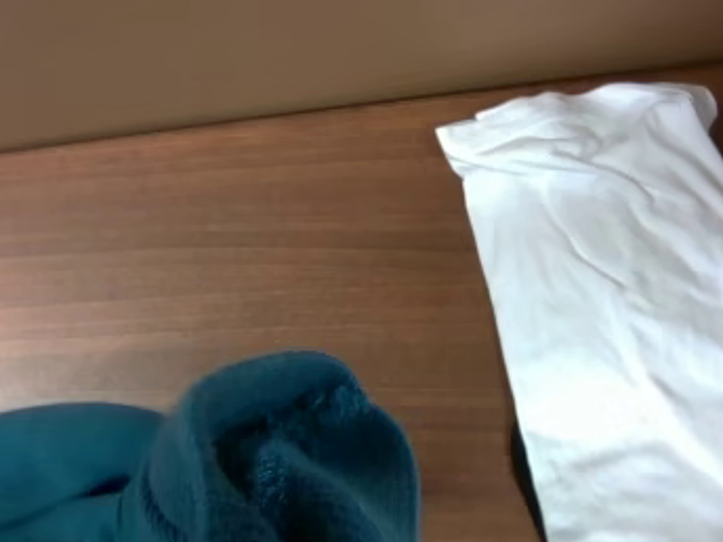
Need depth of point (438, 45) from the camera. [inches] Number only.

18.1

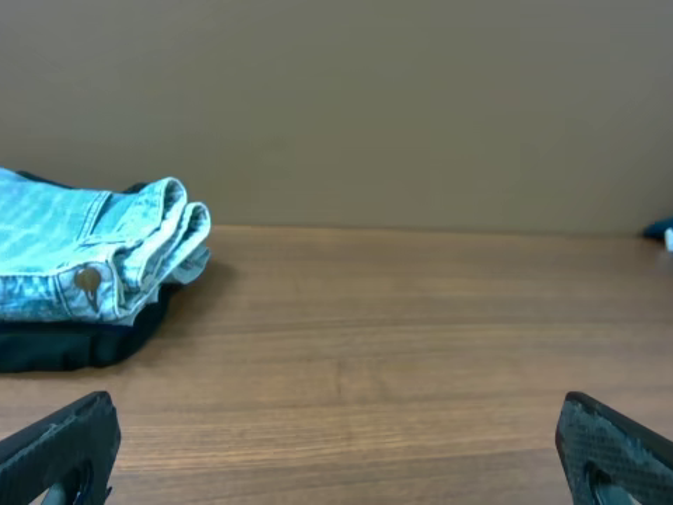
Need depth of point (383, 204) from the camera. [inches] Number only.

25.3

